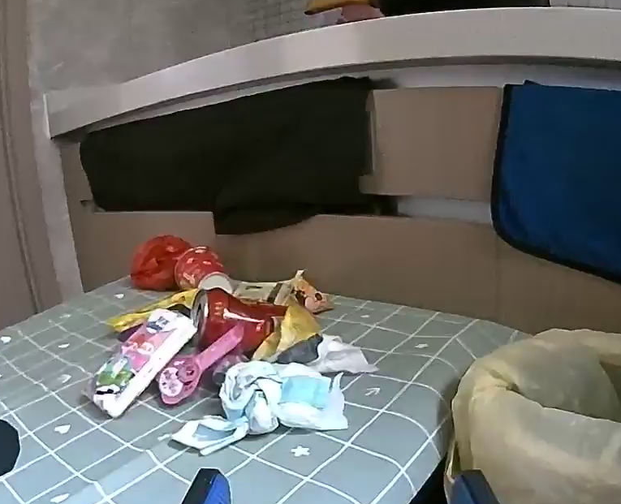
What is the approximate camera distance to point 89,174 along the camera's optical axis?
94.3cm

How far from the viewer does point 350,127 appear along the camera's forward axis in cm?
58.7

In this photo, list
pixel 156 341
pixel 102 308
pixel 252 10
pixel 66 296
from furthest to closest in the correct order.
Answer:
pixel 252 10
pixel 66 296
pixel 102 308
pixel 156 341

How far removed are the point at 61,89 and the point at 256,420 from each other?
3.278 feet

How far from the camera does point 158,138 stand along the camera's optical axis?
0.796m

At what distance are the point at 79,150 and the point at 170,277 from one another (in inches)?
18.40

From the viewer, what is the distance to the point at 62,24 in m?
0.982

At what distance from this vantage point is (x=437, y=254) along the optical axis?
571 mm

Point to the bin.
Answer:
(593, 417)

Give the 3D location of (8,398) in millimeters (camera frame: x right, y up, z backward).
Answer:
(-312, -133, -429)

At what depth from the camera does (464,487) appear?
9.6 centimetres

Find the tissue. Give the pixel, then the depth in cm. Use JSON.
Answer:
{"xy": [281, 401], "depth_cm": 35.8}

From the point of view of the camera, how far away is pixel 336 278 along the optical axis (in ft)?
2.189

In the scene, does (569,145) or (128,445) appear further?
(569,145)

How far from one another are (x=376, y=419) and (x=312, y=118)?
0.389m

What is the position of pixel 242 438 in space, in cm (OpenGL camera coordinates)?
(-5.3, -13.9, -35.6)

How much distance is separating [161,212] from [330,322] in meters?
0.432

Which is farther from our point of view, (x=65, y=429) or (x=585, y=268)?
(x=585, y=268)

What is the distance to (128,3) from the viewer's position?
1.116 m
